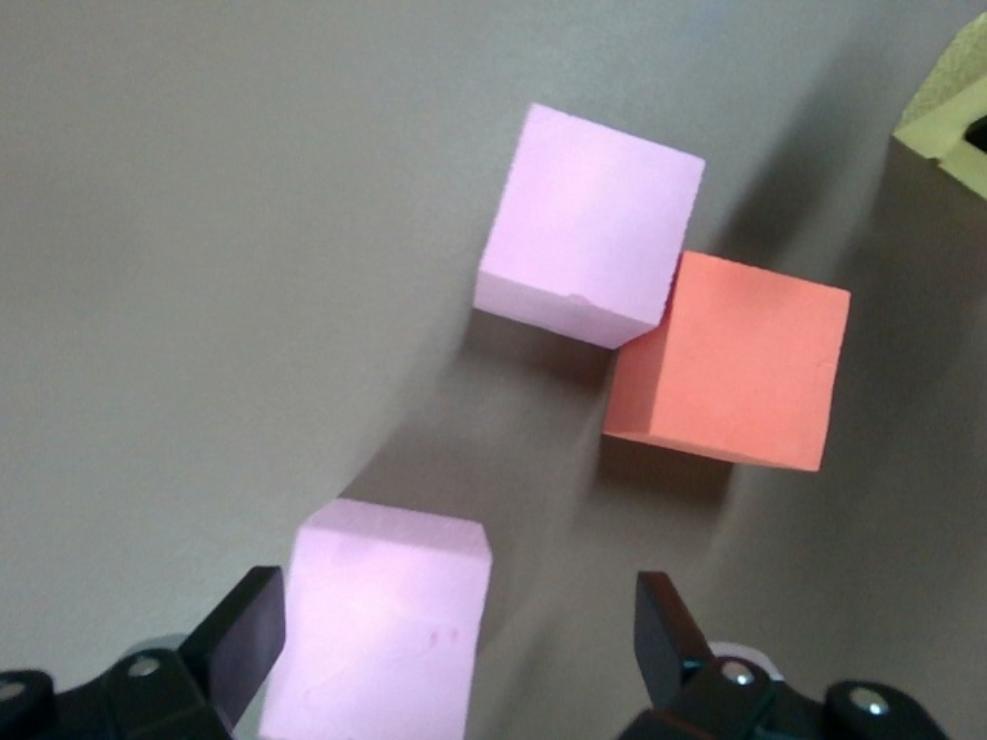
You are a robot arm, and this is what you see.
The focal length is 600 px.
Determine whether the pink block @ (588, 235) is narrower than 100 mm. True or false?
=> True
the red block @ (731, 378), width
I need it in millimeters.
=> 67 mm
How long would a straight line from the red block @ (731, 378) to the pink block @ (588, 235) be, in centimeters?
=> 6.6 cm
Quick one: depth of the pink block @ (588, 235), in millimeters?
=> 194 mm
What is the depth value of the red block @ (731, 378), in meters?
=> 0.194 m
